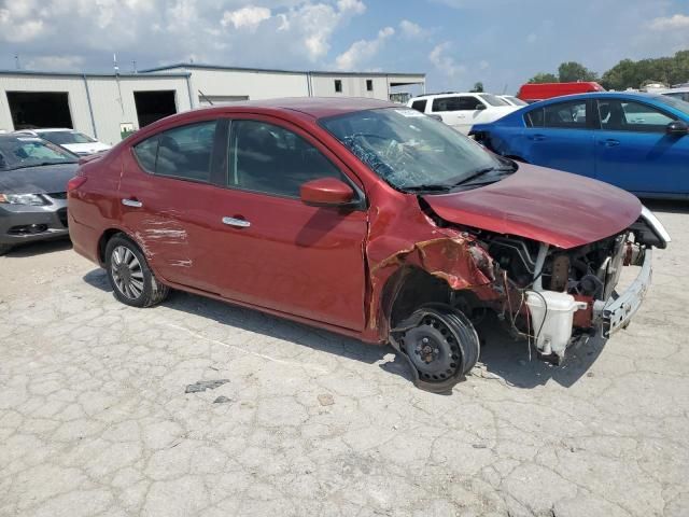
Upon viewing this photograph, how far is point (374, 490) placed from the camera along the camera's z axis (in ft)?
8.42

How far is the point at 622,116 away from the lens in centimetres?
726

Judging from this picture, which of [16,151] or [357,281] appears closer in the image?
[357,281]

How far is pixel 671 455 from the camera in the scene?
266cm

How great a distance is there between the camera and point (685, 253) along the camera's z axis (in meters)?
5.57

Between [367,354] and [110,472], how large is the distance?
1758mm

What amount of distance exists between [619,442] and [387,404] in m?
1.21

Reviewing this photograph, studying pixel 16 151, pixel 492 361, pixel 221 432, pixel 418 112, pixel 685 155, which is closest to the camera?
pixel 221 432

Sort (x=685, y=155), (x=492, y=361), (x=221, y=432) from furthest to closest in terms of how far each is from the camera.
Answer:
(x=685, y=155), (x=492, y=361), (x=221, y=432)

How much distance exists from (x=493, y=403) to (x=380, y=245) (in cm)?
111

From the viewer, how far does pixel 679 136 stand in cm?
680

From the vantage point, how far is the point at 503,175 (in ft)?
12.9

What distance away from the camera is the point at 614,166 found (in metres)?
7.27

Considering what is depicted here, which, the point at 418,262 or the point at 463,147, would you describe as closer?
the point at 418,262

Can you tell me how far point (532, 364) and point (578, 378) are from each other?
29cm

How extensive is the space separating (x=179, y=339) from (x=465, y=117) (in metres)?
13.5

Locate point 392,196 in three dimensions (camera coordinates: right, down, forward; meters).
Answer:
(0.28, -0.36, 3.25)

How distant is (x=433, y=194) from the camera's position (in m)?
3.31

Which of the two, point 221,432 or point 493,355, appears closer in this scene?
point 221,432

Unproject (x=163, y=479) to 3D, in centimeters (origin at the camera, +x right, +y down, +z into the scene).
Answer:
(-88, 108, 273)

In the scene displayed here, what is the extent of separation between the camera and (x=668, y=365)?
347 cm

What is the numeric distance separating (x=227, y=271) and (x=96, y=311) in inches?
68.2

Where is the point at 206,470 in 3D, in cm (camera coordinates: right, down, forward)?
(-69, 105, 278)
